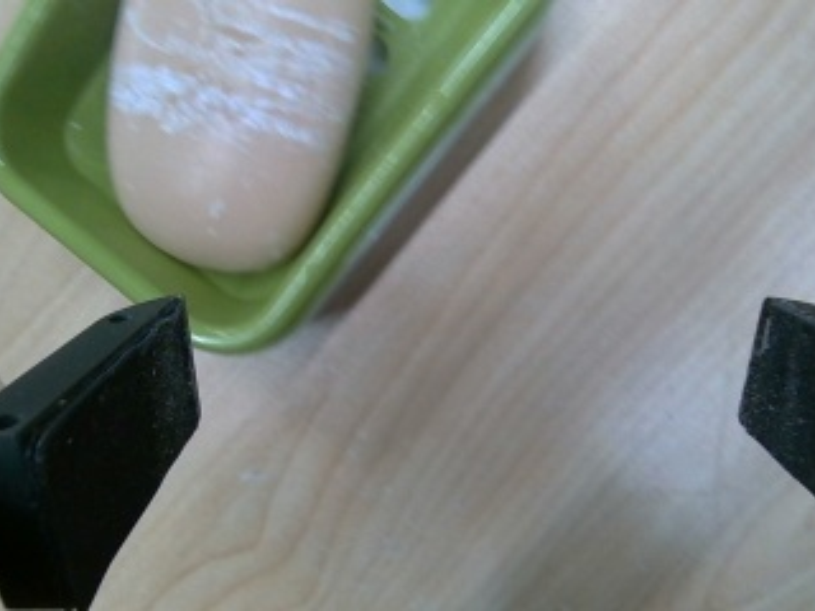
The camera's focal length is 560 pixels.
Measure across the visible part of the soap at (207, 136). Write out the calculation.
Physical size ~ 5.4 cm
Edges: (108, 136), (345, 136)
Apparent size = 345 - 108 = 237 px
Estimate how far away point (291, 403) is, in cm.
17.1
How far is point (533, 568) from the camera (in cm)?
17.3
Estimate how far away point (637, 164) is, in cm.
15.0
